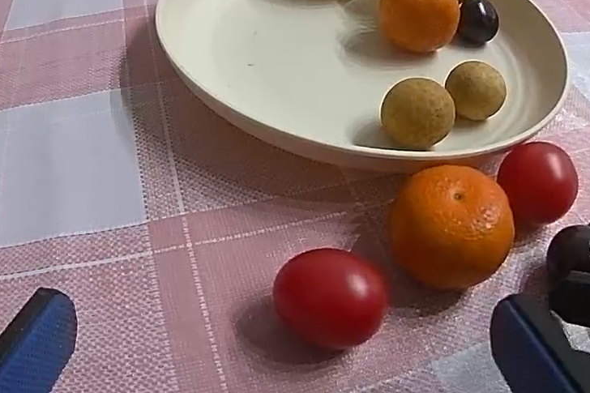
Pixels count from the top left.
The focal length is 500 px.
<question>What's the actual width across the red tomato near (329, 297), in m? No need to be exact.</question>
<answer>Approximately 0.03 meters</answer>
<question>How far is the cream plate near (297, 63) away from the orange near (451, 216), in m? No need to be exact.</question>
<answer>Approximately 0.12 meters</answer>
